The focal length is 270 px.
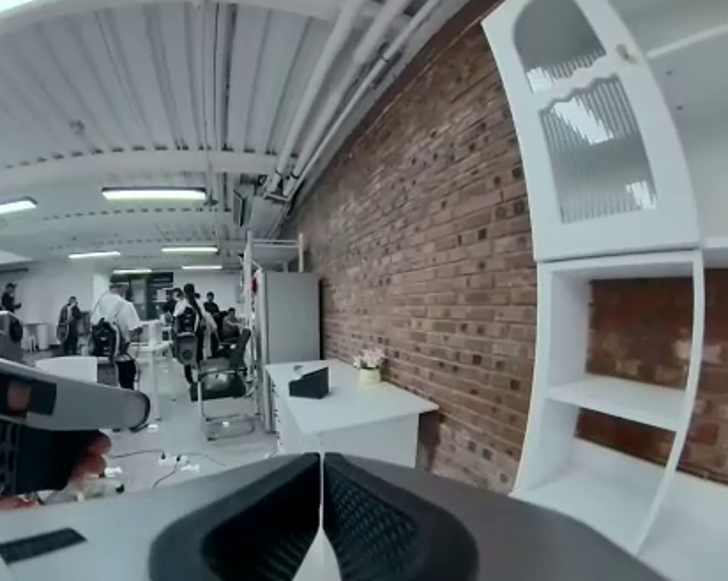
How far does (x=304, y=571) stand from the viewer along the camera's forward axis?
0.77 m

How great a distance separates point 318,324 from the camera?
2.44 meters

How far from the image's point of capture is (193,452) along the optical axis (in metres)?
1.63

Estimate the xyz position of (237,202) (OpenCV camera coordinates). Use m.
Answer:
(-1.708, -1.267, 3.367)

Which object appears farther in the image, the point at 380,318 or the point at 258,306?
the point at 258,306

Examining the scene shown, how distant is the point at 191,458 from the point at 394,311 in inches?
75.33

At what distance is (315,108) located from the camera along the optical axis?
184.5cm

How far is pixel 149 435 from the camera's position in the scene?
174.8 centimetres

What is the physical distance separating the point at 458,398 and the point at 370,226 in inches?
46.43

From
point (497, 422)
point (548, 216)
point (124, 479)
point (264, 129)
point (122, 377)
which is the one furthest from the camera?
point (264, 129)

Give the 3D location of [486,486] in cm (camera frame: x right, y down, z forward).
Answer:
(51.0, 74.6, 84.2)

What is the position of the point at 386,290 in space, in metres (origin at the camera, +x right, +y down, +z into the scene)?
(0.131, -0.001, 1.577)

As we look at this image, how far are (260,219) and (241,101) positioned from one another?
6.883 ft

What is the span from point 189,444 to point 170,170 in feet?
9.26

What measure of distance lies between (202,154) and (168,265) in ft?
7.80

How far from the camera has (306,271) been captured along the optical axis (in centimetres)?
304.4

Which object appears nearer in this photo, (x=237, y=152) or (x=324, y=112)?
(x=324, y=112)

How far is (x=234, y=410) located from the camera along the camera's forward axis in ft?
8.42

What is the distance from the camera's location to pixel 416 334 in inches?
51.97

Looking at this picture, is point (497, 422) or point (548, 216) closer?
point (548, 216)

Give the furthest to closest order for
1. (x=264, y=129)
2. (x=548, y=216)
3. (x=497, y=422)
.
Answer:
1. (x=264, y=129)
2. (x=497, y=422)
3. (x=548, y=216)

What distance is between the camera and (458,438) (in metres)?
1.01

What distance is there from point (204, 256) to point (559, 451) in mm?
4849
